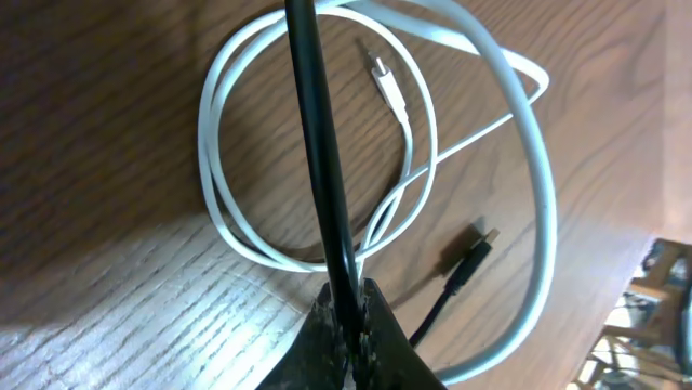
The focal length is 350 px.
The spot at (110, 217) lies at roughly 10 cm from the camera.
The spot at (63, 47) lies at roughly 9 cm from the camera.
The depth of the spot at (648, 229) is 39 cm.
The camera sees the spot at (275, 49) at a depth of 12 cm.
The spot at (493, 131) has a depth from the camera of 19 cm.
